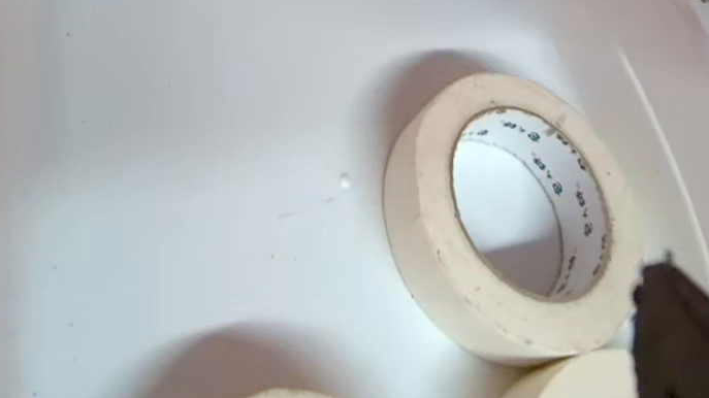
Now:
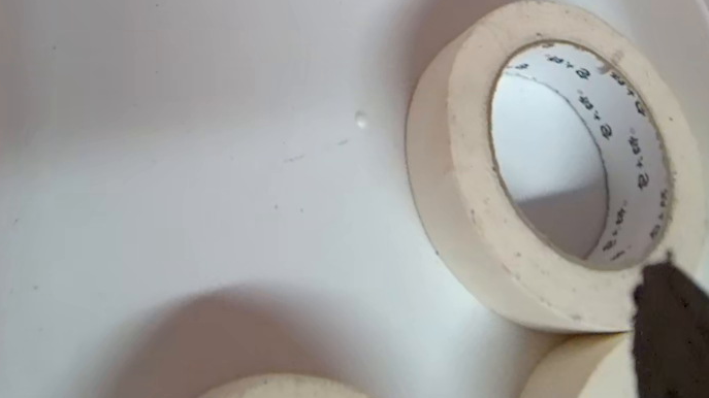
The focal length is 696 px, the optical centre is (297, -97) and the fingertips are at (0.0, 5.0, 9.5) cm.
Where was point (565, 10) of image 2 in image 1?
[514, 81]
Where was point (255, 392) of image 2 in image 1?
out of view
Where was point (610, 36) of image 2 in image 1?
[554, 103]
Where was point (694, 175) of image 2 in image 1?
[629, 221]
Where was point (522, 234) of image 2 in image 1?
[481, 271]
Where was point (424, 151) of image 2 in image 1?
[398, 206]
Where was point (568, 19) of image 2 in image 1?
[517, 88]
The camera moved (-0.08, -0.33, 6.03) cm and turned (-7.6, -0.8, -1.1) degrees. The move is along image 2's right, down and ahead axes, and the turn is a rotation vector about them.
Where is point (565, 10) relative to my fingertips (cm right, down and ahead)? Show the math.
Same point in image 1: (514, 81)
Lens distortion: small
With the camera's turn undone = (514, 81) rotated by (7.6, 0.8, 1.1) degrees = (517, -10)
Parallax in x = 517 - 565 = -48 px
Pixels from centre = 517 - 297 = 220 px
Depth = (focal length × move right - pixels from centre × move ahead) / parallax = (696 × (-0.08) - 220 × 6.03) / (-48) = (-55.68 - 1326.6) / (-48) = -1382.28 / (-48) = 28.8 cm
Right of the camera ≈ 11.0 cm
Down from the camera ≈ 4.2 cm
From the fingertips = (right, down, depth) - fingertips = (11.0, 4.2, 28.8) - (0.0, 5.0, 9.5) = (11.0, -0.8, 19.3) cm
Would the fingertips close on that exact spot? no
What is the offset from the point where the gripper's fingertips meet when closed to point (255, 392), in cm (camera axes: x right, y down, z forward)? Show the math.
Same point in image 1: out of view, so can't triangulate
Depth ≈ 19.8 cm
Right of the camera ≈ -1.2 cm
Down from the camera ≈ 13.1 cm
From the fingertips = (right, down, depth) - fingertips = (-1.2, 13.1, 19.8) - (0.0, 5.0, 9.5) = (-1.2, 8.1, 10.3) cm
Would the fingertips close on that exact spot? no
